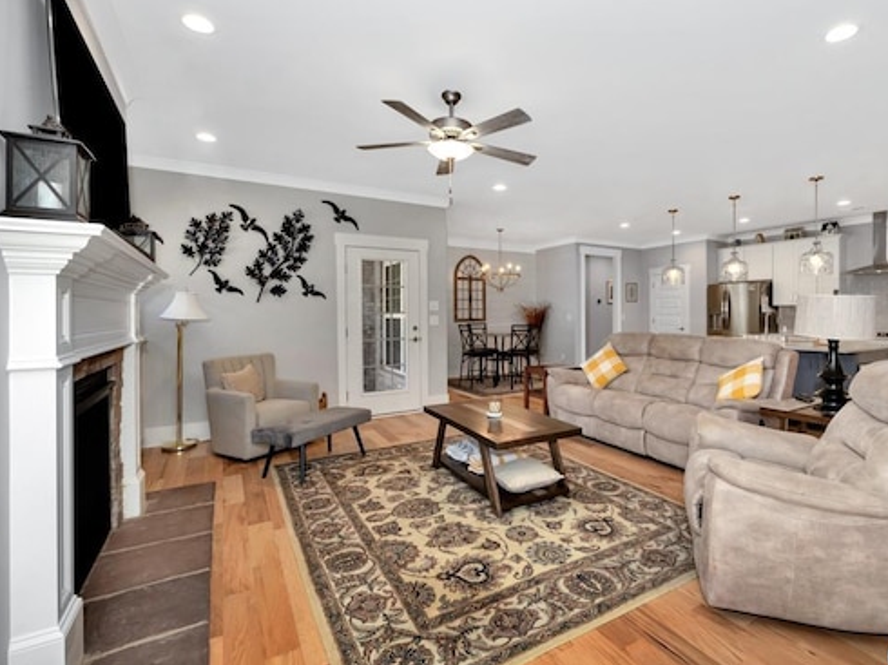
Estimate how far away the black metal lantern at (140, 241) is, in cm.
251.8
